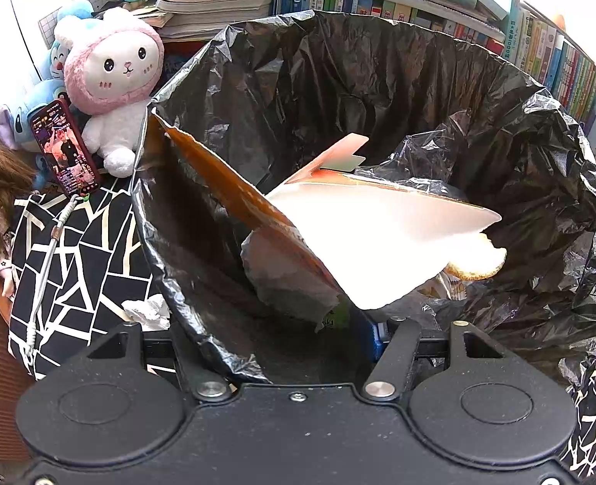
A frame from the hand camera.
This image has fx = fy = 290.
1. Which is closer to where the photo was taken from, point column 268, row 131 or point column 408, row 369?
That would be point column 408, row 369.
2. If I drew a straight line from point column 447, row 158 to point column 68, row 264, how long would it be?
I'd say 47.6 cm.
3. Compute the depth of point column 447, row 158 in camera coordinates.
22.1 cm from the camera.
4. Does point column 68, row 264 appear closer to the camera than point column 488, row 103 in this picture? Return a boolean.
False
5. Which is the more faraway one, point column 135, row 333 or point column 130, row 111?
Point column 130, row 111 sits farther back.
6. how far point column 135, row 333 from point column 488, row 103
Best guess: 27.6 cm.
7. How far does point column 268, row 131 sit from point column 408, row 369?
That's roughly 20.2 cm.
